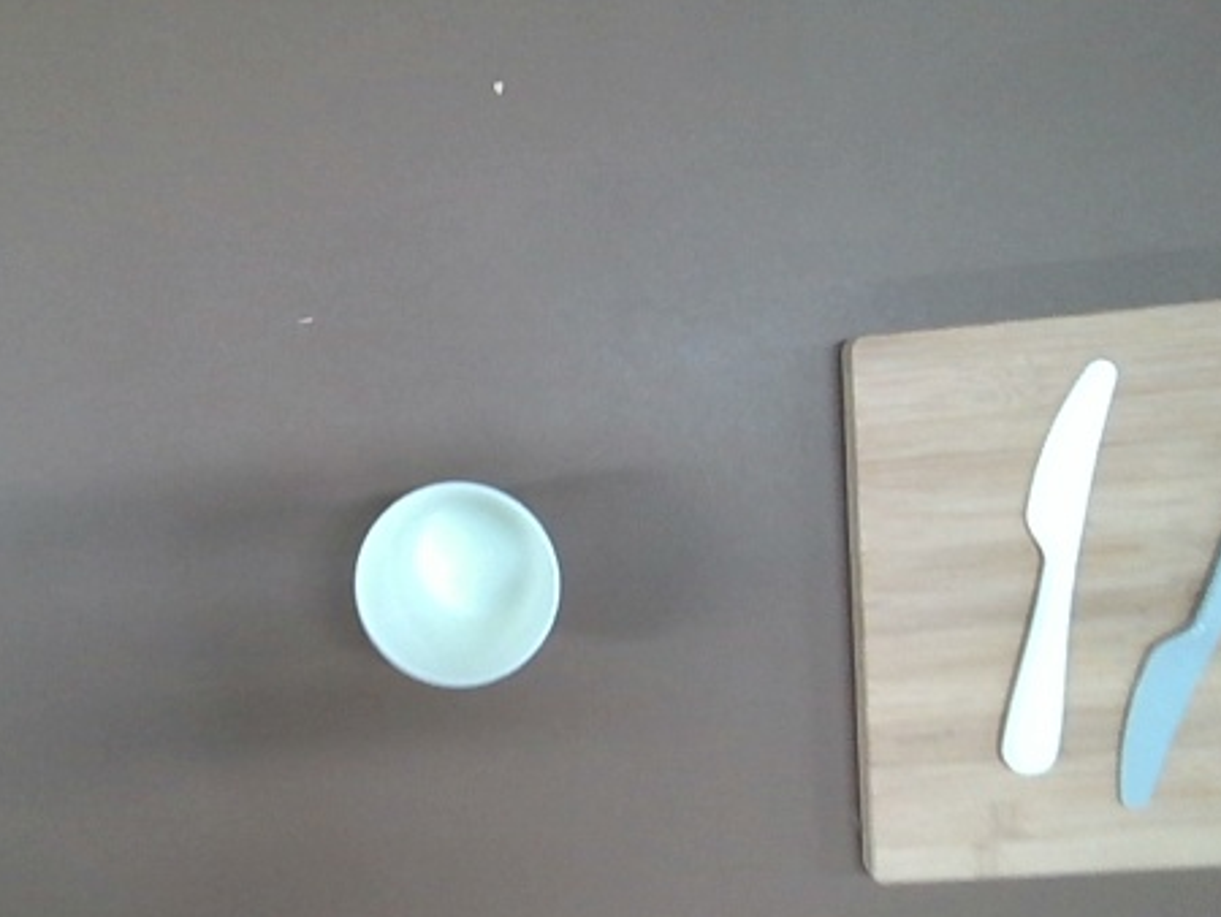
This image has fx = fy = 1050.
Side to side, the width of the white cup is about 3.2 inches.
